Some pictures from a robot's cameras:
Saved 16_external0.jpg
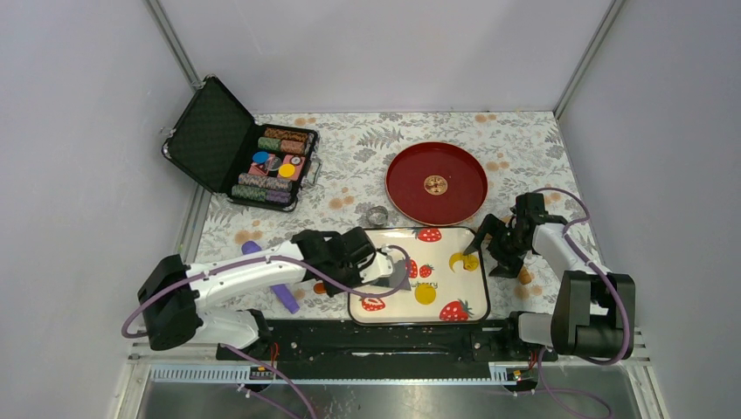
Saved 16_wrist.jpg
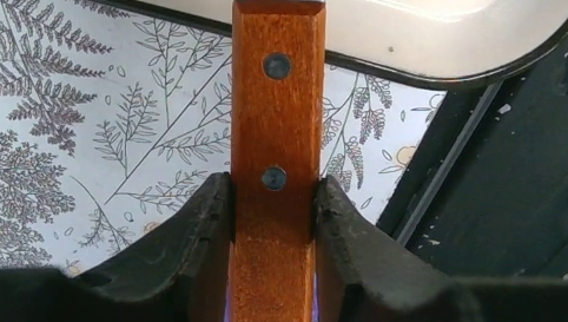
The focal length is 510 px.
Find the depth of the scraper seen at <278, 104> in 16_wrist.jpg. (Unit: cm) 12
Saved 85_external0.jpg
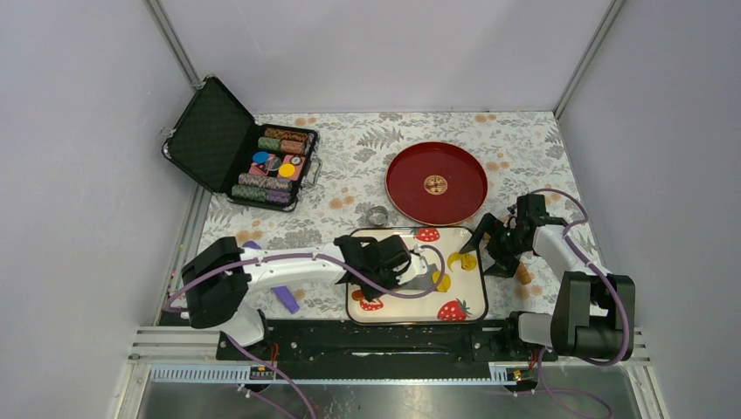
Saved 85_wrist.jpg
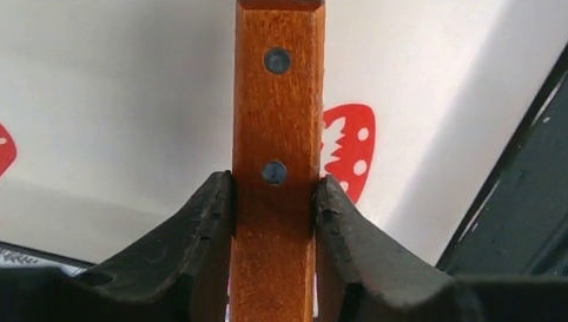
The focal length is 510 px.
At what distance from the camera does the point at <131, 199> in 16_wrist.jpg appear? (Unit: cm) 25
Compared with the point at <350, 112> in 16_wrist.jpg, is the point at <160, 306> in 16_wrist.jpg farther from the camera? No
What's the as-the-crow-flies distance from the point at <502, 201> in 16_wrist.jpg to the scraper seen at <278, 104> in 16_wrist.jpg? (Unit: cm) 15
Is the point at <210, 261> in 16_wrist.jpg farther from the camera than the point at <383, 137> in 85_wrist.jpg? No
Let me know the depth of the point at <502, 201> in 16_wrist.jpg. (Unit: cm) 23
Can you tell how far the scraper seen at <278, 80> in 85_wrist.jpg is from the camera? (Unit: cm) 13
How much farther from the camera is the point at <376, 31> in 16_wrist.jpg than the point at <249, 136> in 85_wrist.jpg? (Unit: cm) 4
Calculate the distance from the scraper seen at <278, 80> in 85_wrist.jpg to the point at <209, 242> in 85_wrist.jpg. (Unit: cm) 5
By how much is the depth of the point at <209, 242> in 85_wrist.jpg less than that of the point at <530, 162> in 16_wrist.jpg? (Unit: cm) 12
